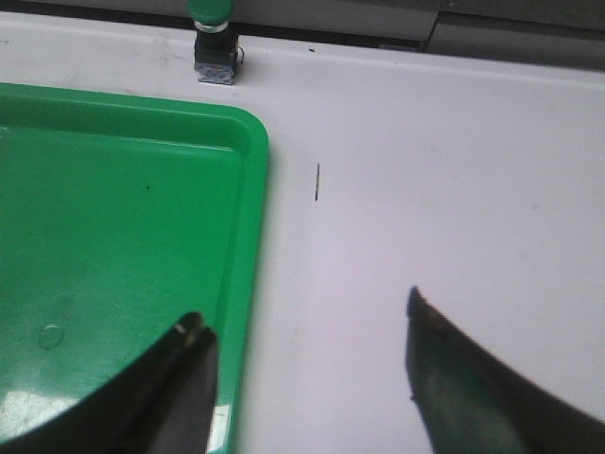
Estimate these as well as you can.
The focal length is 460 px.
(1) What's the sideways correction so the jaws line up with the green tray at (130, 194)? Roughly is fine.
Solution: Around 14 centimeters left.
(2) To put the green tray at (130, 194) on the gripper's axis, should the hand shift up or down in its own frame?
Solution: Shift down.
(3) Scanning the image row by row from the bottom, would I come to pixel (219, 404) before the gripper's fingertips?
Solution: Yes.
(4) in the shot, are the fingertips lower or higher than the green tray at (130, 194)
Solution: The fingertips are lower in the shot.
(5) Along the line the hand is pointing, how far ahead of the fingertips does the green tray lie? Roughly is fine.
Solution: Approximately 25 centimeters.
